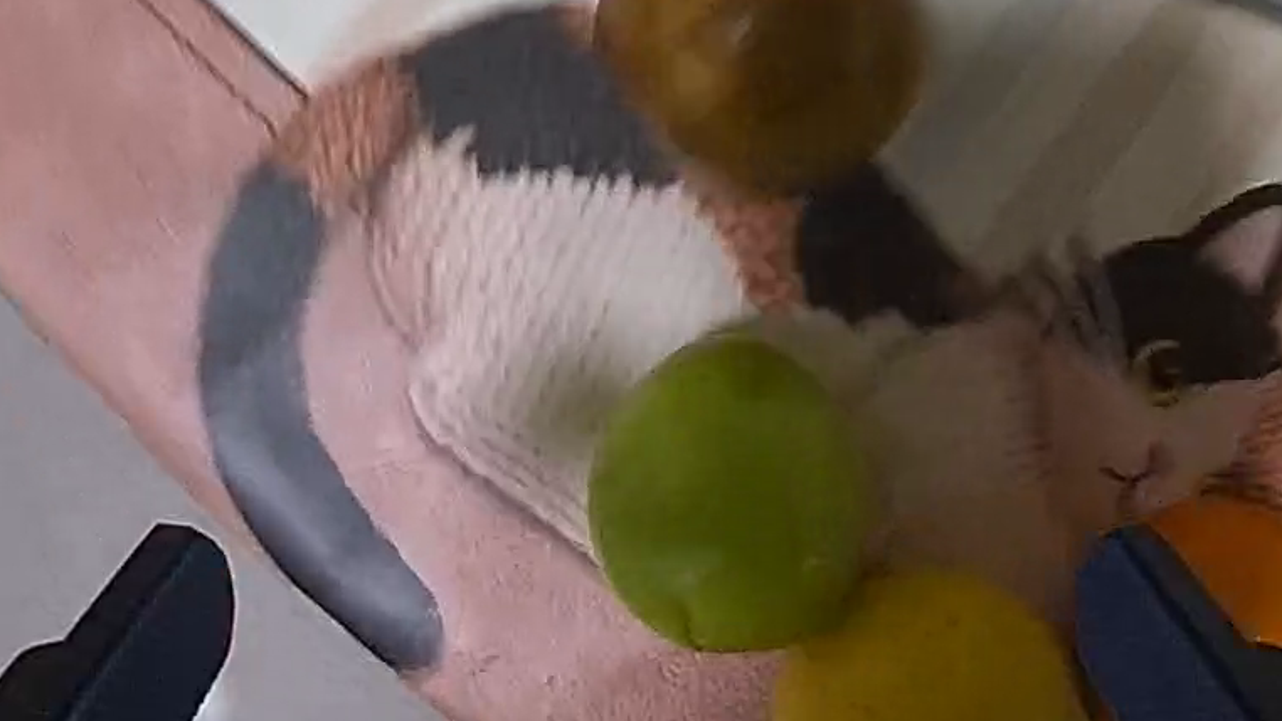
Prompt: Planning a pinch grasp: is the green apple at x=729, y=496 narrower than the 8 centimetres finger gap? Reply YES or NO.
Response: YES

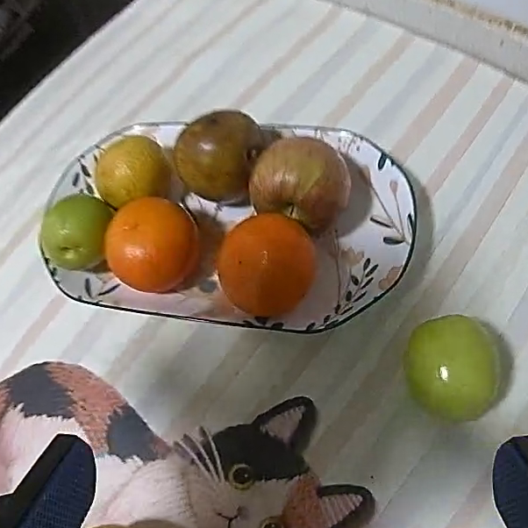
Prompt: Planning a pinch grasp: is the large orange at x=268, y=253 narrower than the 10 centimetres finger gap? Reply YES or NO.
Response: YES

